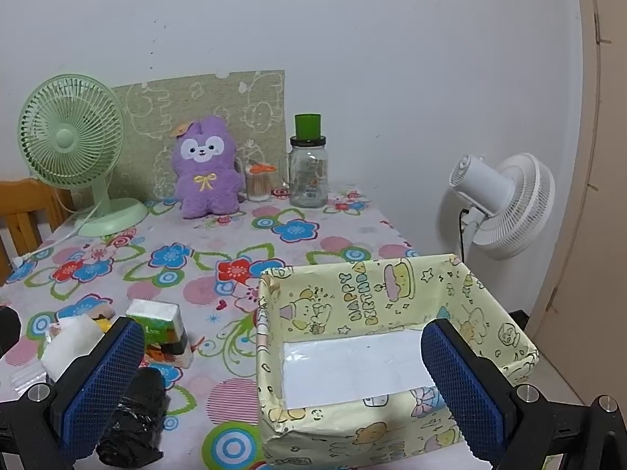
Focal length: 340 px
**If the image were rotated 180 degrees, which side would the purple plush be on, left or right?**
Right.

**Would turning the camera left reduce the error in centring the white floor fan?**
No.

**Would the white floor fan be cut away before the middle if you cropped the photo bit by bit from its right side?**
Yes.

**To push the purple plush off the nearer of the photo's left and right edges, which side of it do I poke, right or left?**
Right.

